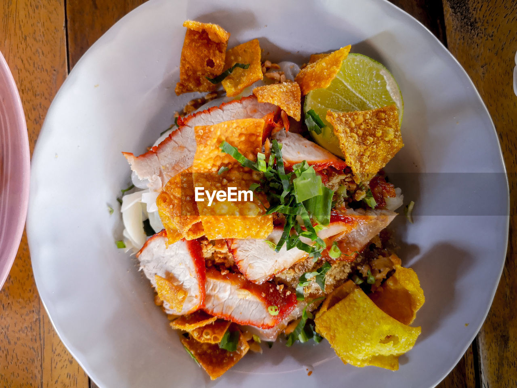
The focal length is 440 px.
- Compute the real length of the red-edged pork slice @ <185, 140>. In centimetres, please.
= 7
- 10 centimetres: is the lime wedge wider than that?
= No
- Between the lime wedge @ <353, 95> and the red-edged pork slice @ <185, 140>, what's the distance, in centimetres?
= 8
